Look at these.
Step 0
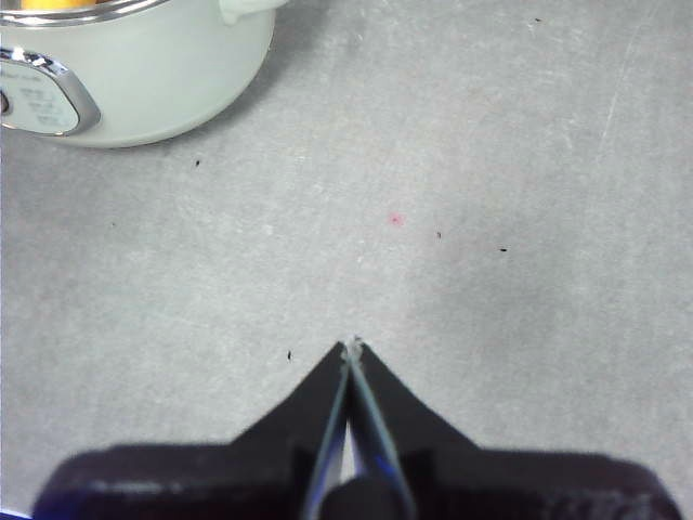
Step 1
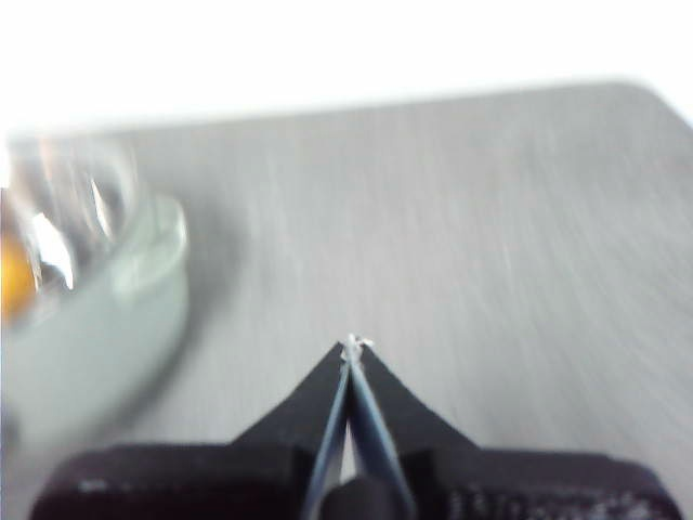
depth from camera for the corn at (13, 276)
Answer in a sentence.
In camera coordinates, the corn at (13, 276) has a depth of 40.4 cm.
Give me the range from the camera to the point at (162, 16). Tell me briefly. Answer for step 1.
The point at (162, 16) is at a depth of 64.1 cm.
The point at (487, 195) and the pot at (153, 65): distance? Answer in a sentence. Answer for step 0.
The real-world distance between the point at (487, 195) and the pot at (153, 65) is approximately 26.4 cm.
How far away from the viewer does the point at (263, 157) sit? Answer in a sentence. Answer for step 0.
Relative to the camera, the point at (263, 157) sits at a depth of 39.1 cm.
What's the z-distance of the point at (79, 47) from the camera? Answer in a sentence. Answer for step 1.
Measured from the camera, the point at (79, 47) is 66.1 cm away.
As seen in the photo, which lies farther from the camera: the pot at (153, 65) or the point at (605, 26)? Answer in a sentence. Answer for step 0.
Ranking the pot at (153, 65) and the point at (605, 26) by depth, the farther comes out as the point at (605, 26).
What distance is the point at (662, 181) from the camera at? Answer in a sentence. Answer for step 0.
From the lens, the point at (662, 181) is about 43.1 cm away.
